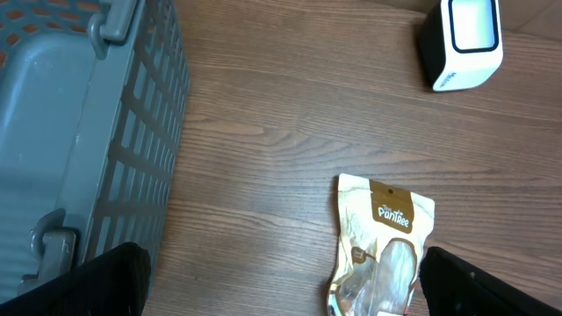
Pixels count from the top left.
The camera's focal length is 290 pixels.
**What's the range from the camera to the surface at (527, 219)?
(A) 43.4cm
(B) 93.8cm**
(A) 43.4cm

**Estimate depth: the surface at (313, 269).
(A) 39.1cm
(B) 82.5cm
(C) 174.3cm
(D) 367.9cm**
(A) 39.1cm

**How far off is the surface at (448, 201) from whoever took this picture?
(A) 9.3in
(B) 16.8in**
(B) 16.8in

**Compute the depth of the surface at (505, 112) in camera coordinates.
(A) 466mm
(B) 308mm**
(A) 466mm

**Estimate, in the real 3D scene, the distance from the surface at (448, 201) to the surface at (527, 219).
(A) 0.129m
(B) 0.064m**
(A) 0.129m

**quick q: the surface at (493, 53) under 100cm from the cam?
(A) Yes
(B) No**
(A) Yes

